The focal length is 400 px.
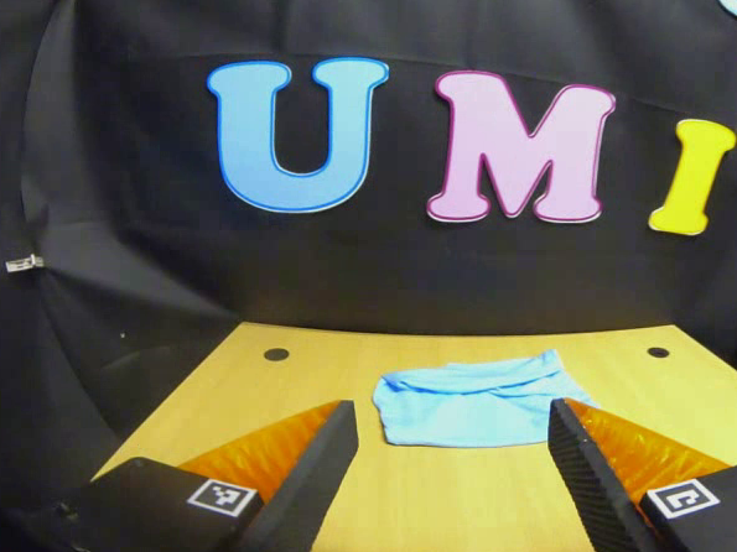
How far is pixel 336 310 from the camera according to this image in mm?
861

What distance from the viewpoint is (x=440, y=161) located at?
2.160 feet

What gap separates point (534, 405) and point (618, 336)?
1.341 ft

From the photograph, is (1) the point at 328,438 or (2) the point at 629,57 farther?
(2) the point at 629,57

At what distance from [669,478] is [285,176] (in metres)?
0.700

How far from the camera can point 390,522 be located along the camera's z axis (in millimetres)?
386

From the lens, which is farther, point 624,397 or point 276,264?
point 276,264

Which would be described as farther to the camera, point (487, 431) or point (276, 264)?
point (276, 264)

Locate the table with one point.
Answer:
(408, 542)

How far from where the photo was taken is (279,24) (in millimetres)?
555

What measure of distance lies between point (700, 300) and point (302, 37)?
3.737 feet

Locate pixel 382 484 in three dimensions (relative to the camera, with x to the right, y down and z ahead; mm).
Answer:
(1, 311, 455)

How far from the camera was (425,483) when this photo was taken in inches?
17.87

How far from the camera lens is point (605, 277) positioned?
754 millimetres

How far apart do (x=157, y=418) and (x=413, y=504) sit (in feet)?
1.403

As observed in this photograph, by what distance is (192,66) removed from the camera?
587mm

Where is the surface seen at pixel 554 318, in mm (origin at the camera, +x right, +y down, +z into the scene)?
(415, 121, 825)

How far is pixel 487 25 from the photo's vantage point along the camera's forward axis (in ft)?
1.768
